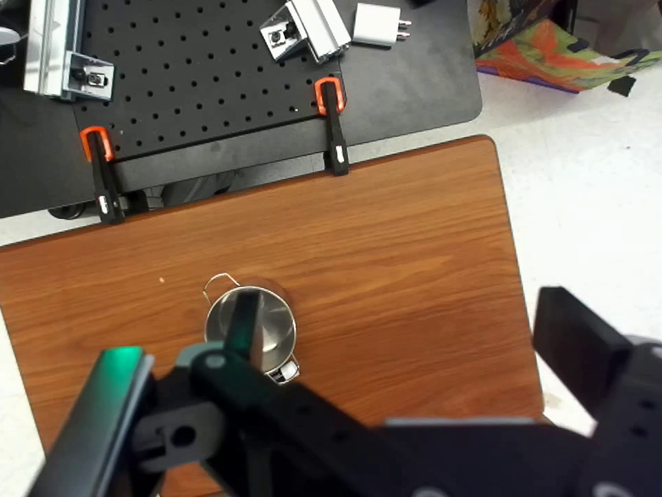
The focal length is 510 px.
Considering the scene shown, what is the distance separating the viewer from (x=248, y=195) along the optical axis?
0.57 metres

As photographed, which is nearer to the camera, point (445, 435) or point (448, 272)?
point (445, 435)

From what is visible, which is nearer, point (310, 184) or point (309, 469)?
point (309, 469)

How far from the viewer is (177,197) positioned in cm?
61.7

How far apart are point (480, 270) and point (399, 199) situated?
124 mm

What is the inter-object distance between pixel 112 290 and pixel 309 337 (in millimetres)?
233

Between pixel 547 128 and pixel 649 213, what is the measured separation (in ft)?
1.18

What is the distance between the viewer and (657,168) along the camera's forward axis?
138.7 centimetres

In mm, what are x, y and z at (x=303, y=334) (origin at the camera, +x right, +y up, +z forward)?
(-32, -100, 585)

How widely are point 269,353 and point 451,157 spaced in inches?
11.71

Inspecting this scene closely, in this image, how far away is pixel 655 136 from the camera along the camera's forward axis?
1.38 m

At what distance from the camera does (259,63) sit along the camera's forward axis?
0.57 metres

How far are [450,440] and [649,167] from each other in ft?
5.11

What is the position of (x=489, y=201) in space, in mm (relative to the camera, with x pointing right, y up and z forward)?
(178, 53, 576)

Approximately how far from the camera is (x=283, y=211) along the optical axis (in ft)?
1.87

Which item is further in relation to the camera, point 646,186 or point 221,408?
point 646,186

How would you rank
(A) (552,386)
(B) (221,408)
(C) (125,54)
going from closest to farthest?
1. (B) (221,408)
2. (C) (125,54)
3. (A) (552,386)

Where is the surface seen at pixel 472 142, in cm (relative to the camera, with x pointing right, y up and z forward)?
(15.7, 11.8, 57.0)

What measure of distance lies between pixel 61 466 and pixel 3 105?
60.6cm

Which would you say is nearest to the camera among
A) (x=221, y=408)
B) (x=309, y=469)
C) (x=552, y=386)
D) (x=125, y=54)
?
(x=309, y=469)

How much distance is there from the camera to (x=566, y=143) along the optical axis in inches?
54.09

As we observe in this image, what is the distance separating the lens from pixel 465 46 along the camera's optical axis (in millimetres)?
587

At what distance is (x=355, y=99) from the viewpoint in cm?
58.4
